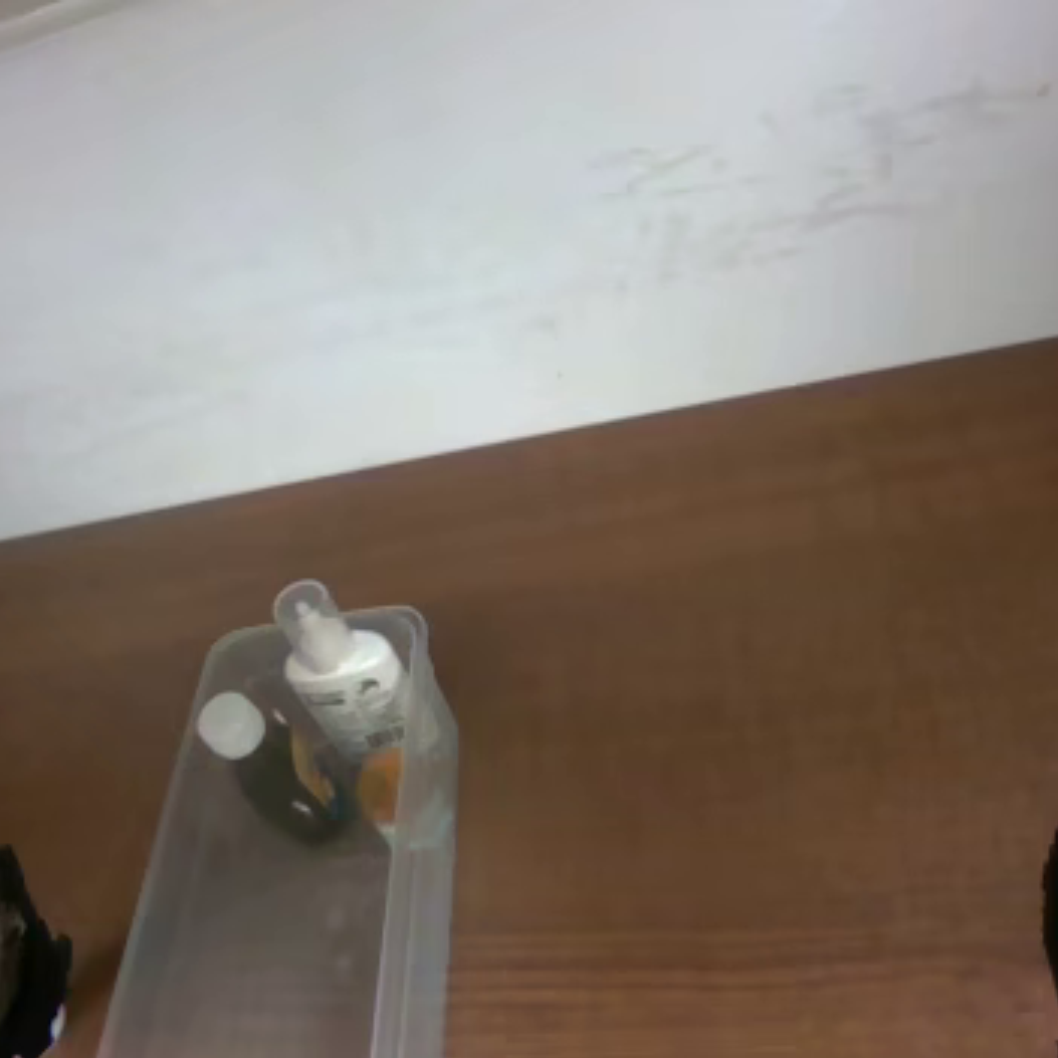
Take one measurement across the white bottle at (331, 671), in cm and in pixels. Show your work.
Actual size ≈ 5.8 cm
Endpoints: (298, 696), (381, 636)
Apparent size = √((381 − 298)² + (696 − 636)²) = 102 px
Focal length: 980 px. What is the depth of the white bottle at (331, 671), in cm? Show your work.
Depth = focal length × actual size ÷ apparent size = 980 × 5.8 ÷ 102 = 55.7 cm
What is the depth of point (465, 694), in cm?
61.5
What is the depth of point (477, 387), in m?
0.72
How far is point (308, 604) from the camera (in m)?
0.50
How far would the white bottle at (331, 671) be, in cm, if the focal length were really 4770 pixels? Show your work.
Depth = focal length × actual size ÷ apparent size = 4770 × 5.8 ÷ 102 = 271.2 cm
